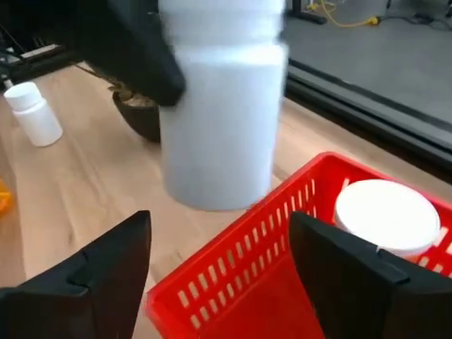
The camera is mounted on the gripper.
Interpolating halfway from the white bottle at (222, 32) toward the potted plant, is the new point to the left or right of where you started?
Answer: left
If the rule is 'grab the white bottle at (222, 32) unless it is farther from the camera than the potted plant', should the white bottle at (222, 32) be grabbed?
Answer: yes
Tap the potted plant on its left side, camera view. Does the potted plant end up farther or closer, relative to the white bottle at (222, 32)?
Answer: closer
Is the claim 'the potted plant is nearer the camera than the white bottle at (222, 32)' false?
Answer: yes
